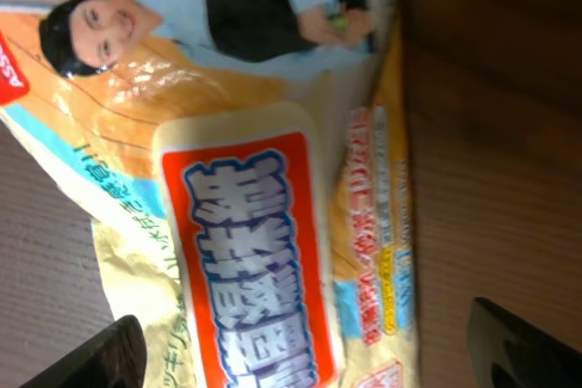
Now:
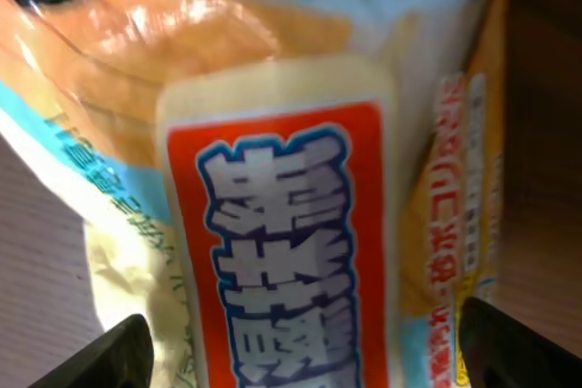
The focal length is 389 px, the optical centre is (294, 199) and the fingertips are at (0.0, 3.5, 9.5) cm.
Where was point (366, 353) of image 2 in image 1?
[309, 305]
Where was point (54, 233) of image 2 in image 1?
[63, 231]
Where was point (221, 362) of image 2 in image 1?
[204, 317]
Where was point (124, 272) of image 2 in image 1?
[126, 259]
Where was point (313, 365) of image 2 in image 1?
[270, 315]
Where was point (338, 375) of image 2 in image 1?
[289, 322]
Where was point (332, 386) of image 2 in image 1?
[285, 330]
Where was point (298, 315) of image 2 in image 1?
[258, 279]
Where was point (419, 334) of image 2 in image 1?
[350, 294]
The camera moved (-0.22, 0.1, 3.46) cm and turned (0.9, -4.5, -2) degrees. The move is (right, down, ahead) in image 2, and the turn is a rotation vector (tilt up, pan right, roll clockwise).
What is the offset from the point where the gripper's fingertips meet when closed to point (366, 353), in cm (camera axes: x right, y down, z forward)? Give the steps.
Match in image 1: (309, 305)
Lens distortion: small
Without the rotation = (309, 305) rotated by (-0.9, 4.5, 2) degrees = (336, 313)
Shift in y = 313 - 353 = -40 px
Pixels from centre = 313 - 199 = 114 px
Depth = (focal length * move down - pixels from centre * move ahead) / shift = (389 * 0.1 - 114 * 3.46) / (-40) = (38.9 - 394.44) / (-40) = -355.54 / (-40) = 8.9 cm
Right of the camera = (x - centre x) * depth / focal length = (366 - 294) * 8.9 / 389 = 1.6 cm
Down from the camera = (y - centre y) * depth / focal length = (353 - 199) * 8.9 / 389 = 3.5 cm
Offset = (right, down, depth) - fingertips = (1.6, 3.5, 8.9) - (0.0, 3.5, 9.5) = (1.6, 0.0, -0.6) cm
If I closed now, would that point be between the fingertips? yes
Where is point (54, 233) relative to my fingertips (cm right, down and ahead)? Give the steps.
Match in image 1: (63, 231)
Lens distortion: small
Without the rotation = (63, 231) rotated by (-0.9, 4.5, 2) degrees = (101, 228)
Shift in x = 101 - 54 = 47 px
Pixels from centre = 101 - 294 = -193 px
Depth = (focal length * move right - pixels from centre * move ahead) / shift = (389 * (-0.22) - (-193) * 3.46) / 47 = (-85.58 - (-667.78)) / 47 = 582.2 / 47 = 12.4 cm
Right of the camera ≈ -7.8 cm
Down from the camera ≈ 1.1 cm
Offset = (right, down, depth) - fingertips = (-7.8, 1.1, 12.4) - (0.0, 3.5, 9.5) = (-7.8, -2.4, 2.9) cm
If I closed now, would that point be between the fingertips? no
